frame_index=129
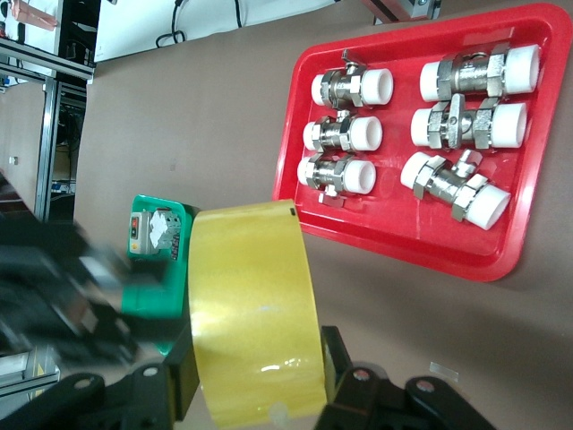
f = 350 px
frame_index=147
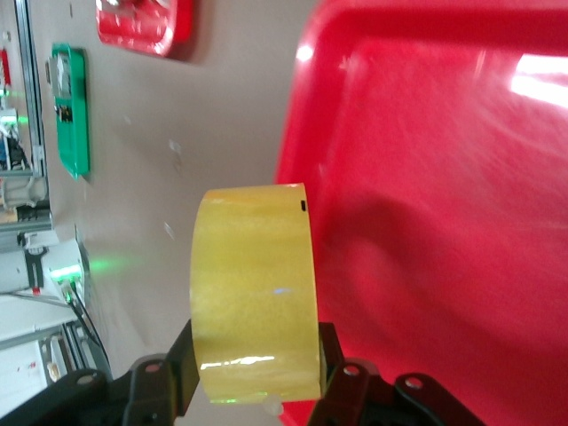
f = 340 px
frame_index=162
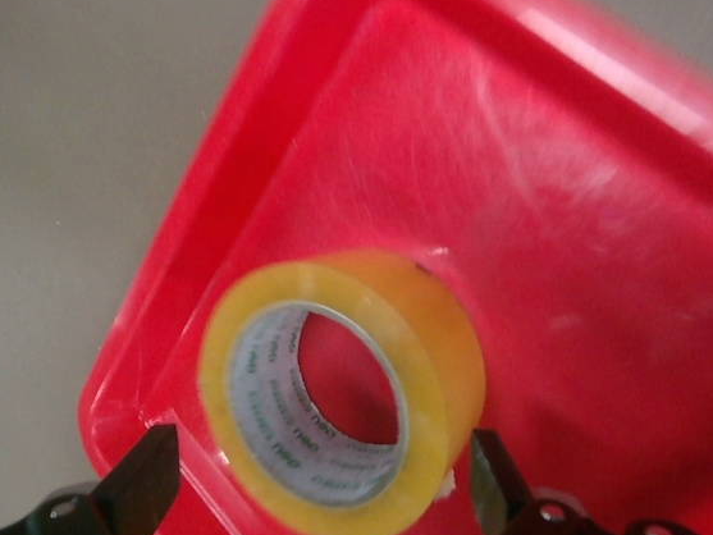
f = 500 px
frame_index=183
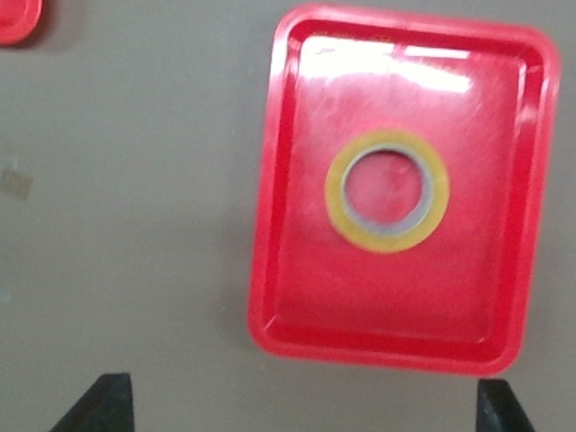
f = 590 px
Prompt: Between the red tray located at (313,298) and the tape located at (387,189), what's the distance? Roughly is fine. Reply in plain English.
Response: distance from the red tray located at (313,298) to the tape located at (387,189) is roughly 13 centimetres

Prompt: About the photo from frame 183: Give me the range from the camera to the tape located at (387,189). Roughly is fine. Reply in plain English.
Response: The tape located at (387,189) appears at a camera distance of 57 centimetres.

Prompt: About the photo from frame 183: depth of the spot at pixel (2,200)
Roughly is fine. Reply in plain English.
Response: The camera depth at the spot at pixel (2,200) is 60 centimetres.

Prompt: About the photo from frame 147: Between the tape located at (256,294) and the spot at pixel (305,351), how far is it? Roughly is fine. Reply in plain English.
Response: The straight-line distance between the spot at pixel (305,351) and the tape located at (256,294) is 3 centimetres.

